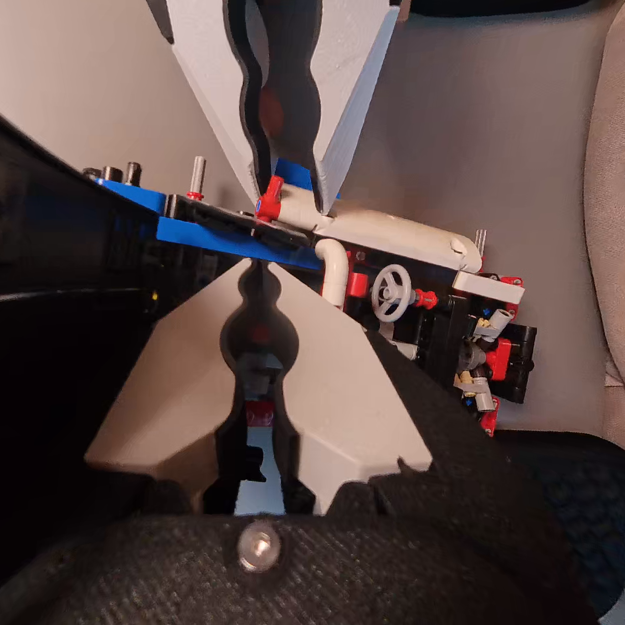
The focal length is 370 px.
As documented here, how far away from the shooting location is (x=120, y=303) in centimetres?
9.6

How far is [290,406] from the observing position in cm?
7.6

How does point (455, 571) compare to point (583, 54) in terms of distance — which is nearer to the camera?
point (455, 571)

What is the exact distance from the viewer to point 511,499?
66 mm

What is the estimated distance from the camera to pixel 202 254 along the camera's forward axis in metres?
0.13

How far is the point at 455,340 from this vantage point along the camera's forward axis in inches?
6.36

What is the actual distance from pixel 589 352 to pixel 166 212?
0.29 m

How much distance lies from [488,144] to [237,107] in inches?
6.69

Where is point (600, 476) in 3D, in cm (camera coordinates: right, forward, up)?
(17.8, 26.7, -10.3)

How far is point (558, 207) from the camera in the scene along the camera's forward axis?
25.4 cm

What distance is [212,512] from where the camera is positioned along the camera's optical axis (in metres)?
0.17

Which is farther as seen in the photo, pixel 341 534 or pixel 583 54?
pixel 583 54

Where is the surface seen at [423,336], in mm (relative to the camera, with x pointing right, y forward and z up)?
(45, 165, -9)

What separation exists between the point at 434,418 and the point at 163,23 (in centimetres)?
13.5

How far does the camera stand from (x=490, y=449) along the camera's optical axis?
74 millimetres

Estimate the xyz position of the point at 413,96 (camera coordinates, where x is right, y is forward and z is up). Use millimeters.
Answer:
(52, 203, 117)

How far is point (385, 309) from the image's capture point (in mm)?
150

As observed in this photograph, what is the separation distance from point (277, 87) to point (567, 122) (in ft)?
0.62

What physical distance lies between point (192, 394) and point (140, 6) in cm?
17.2

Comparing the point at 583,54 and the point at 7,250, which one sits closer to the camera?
the point at 7,250

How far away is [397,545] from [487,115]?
0.790ft
